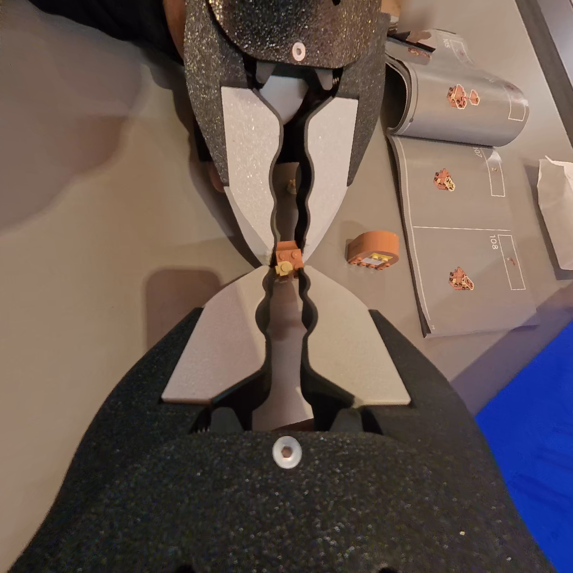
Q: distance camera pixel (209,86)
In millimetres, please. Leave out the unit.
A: 103
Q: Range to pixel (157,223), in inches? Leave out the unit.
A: 6.6
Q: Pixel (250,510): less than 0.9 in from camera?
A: No.
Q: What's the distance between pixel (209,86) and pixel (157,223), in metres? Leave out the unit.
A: 0.097
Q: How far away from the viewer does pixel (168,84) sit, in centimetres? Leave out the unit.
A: 19.2
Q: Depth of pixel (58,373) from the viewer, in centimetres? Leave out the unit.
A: 13.9
